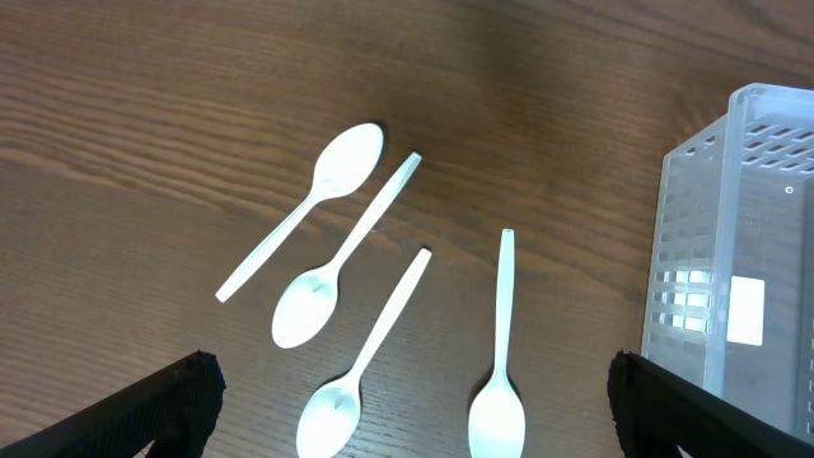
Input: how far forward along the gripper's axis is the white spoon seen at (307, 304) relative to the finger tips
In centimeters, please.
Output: 16.9 cm
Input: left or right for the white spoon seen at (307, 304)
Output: left
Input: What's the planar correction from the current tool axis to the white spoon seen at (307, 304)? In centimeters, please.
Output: left 7.3 cm and down 10.5 cm
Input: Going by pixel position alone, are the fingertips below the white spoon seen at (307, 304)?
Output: yes
